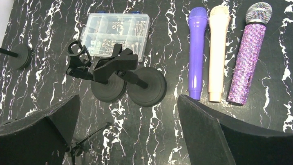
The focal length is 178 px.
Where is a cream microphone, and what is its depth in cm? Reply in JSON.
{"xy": [219, 52], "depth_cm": 41.7}
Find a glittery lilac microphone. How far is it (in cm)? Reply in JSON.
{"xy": [249, 56], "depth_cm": 38.4}
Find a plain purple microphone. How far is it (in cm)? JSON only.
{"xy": [196, 52], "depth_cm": 43.4}
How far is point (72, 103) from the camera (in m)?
0.129
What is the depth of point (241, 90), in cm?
37.9
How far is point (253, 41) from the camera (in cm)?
38.7
